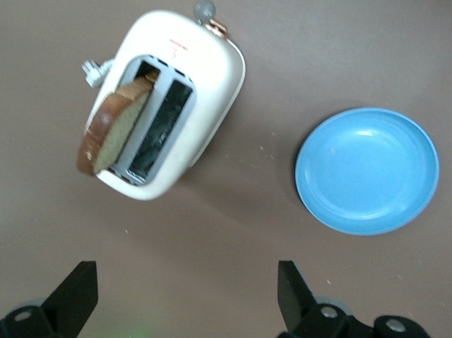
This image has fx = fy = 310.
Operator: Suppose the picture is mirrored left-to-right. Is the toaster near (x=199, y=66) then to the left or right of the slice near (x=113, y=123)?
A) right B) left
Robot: B) left
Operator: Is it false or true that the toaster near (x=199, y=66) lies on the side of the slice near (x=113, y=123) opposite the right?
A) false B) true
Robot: A) false
